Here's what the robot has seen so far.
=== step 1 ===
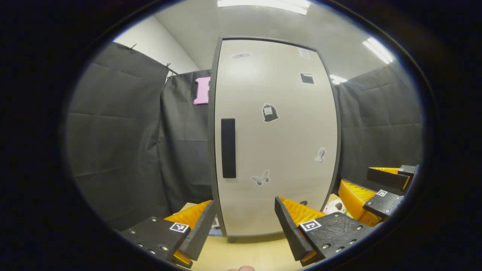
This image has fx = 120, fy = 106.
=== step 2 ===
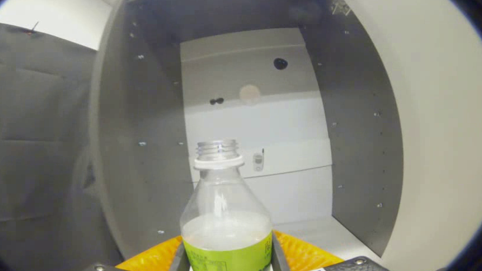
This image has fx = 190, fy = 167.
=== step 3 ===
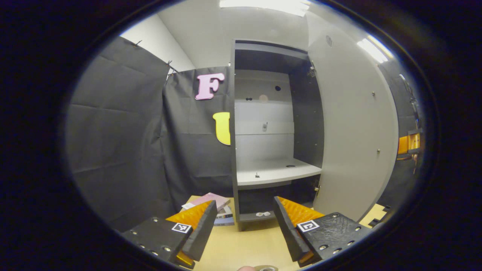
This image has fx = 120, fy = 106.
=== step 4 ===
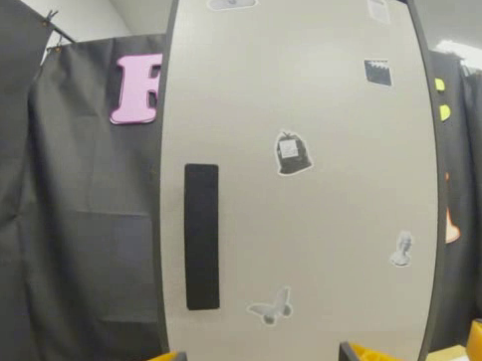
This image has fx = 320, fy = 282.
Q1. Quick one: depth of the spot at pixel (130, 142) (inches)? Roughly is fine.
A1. About 43 inches from the camera.

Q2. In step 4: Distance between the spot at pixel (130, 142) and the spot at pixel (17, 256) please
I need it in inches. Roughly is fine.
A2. Somewhere around 25 inches.

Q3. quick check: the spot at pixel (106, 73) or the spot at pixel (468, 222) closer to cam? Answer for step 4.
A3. Looks like the spot at pixel (468, 222).

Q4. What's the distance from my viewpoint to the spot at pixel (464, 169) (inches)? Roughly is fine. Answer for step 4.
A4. Roughly 40 inches.

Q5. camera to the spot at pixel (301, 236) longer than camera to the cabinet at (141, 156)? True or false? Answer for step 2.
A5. true

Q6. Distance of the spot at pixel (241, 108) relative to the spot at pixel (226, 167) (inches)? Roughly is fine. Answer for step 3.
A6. ~23 inches

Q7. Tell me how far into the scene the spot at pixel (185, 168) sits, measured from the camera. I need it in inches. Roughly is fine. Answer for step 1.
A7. About 36 inches.

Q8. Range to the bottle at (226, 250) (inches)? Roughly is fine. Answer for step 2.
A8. Close to 3 inches.

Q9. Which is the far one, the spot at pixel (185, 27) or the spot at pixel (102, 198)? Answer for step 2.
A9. The spot at pixel (185, 27) is farther.

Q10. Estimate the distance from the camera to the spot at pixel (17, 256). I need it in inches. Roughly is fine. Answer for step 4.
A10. Depth: 34 inches.

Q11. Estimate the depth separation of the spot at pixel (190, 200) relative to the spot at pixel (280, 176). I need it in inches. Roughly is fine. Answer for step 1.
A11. 23 inches behind.

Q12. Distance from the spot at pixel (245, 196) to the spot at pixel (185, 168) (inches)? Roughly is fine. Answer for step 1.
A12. Estimated: 31 inches.

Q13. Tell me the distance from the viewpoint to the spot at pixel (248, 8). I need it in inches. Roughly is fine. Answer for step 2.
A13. I'd say 14 inches.

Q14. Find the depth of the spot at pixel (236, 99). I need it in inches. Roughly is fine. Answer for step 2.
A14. Maybe 20 inches.

